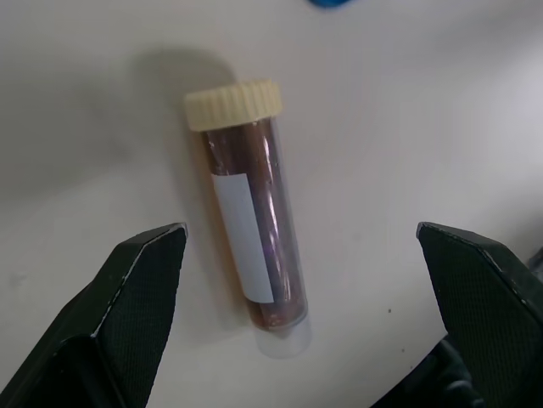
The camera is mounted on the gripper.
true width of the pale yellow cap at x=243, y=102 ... 1.4 cm
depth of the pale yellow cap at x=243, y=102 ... 11.9 cm
